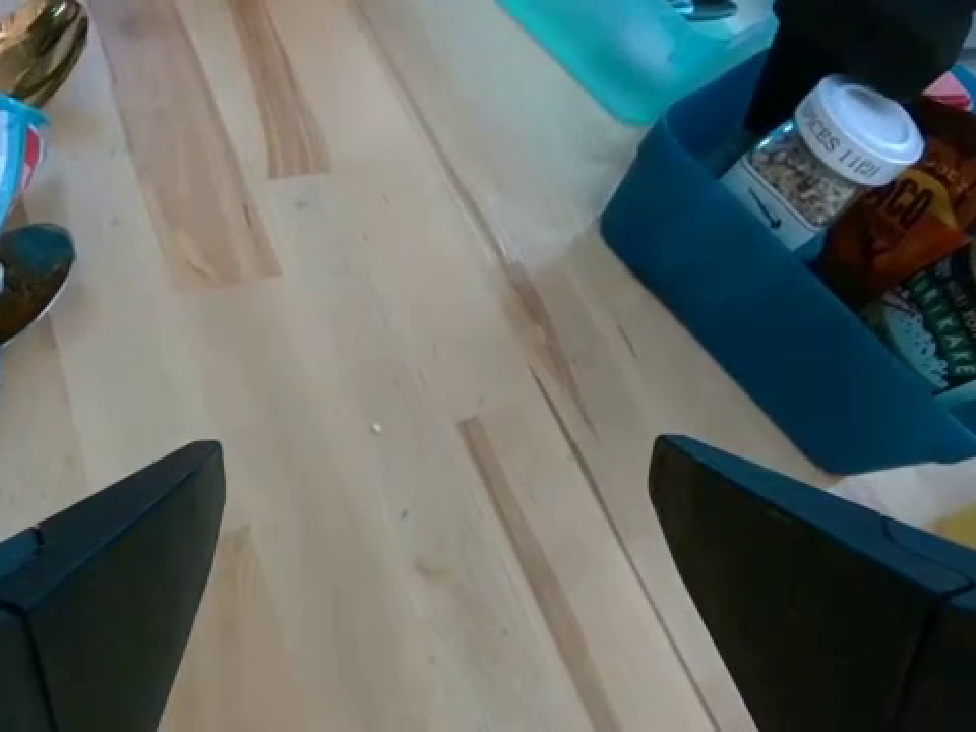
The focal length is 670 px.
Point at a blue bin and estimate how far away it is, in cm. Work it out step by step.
Position in the image: (844, 397)
Edge pixels: (662, 123), (950, 462)
Apparent size = sqrt((950 - 662)^2 + (462 - 123)^2) = 445 px
True size ≈ 17.3 cm
Distance = focal length * true size / apparent size = 670 * 17.3 / 445 = 26.0 cm
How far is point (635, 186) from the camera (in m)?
0.30
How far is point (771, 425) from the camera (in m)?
0.31
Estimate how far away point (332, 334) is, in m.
0.26
